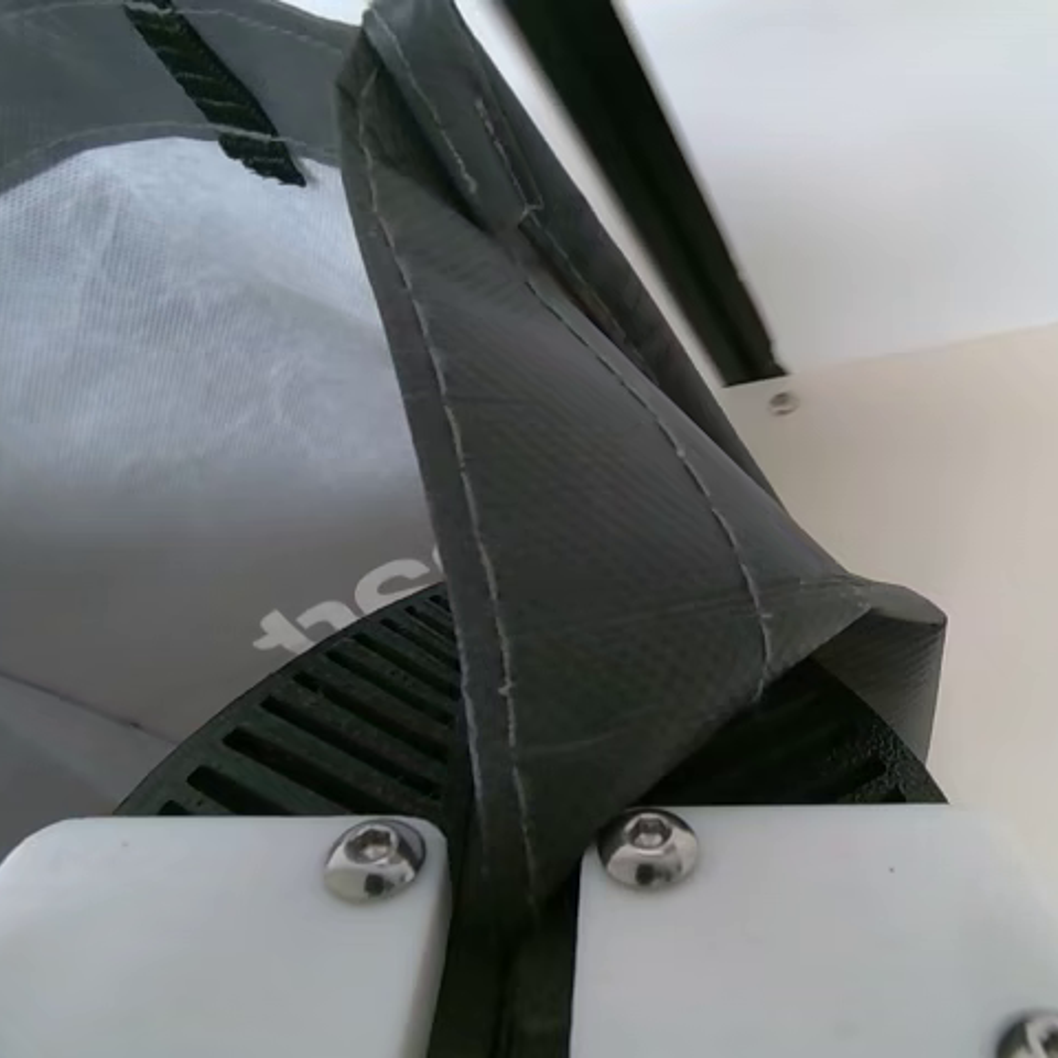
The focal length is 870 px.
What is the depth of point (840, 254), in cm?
40.4
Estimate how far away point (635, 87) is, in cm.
32.5
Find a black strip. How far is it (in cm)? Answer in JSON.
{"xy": [576, 38], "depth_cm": 30.6}
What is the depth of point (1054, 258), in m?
0.401
